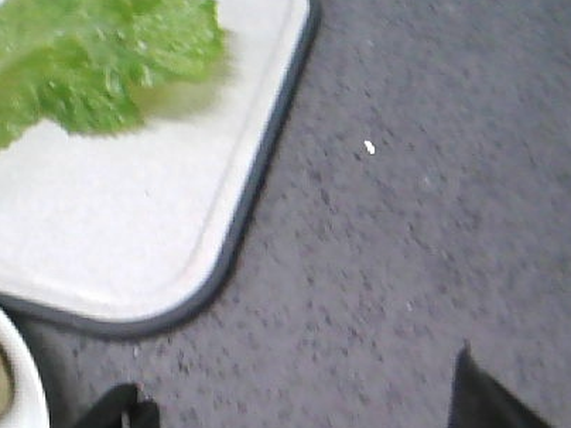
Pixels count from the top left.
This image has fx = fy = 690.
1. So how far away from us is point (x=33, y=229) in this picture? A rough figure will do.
Looks like 30cm.
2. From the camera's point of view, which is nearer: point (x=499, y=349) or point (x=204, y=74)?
It's point (x=499, y=349).
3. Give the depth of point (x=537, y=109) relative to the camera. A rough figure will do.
The depth is 37cm.
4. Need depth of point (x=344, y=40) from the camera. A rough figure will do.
Around 40cm.
